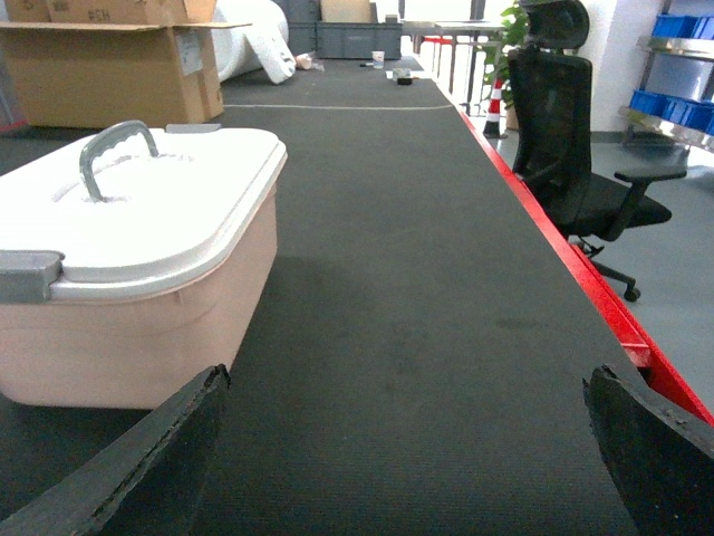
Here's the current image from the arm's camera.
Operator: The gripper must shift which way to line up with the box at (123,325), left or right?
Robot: left
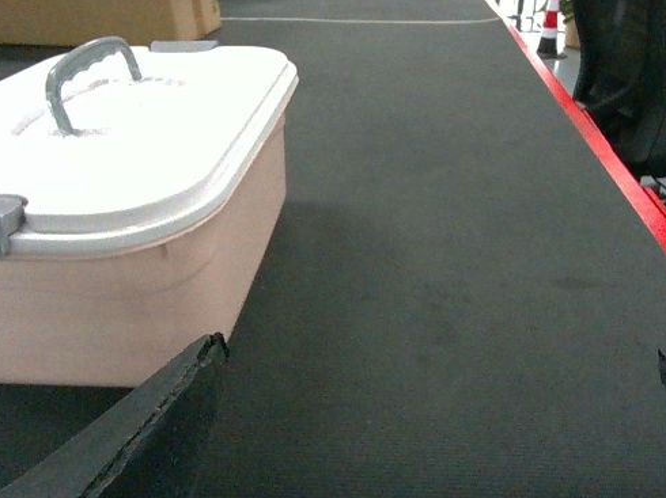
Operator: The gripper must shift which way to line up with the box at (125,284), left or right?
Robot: left
